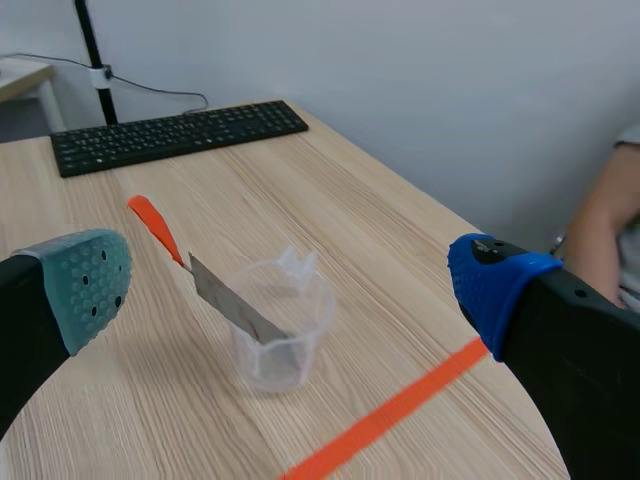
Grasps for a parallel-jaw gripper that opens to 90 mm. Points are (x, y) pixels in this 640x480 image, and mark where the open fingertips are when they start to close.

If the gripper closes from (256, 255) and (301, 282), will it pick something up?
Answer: No

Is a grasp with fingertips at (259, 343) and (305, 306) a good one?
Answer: No

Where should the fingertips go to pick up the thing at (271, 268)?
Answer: [[218, 275], [293, 309]]

